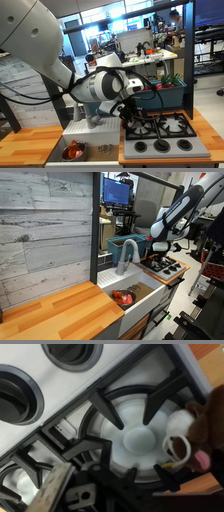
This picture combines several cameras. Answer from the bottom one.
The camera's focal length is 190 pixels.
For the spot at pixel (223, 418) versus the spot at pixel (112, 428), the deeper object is the spot at pixel (112, 428).
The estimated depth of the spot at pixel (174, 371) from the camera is 15 cm.
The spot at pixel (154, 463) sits 19 cm from the camera.
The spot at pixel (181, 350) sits 14 cm from the camera.
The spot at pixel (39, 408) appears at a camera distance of 19 cm.
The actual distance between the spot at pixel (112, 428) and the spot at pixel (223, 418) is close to 10 cm.
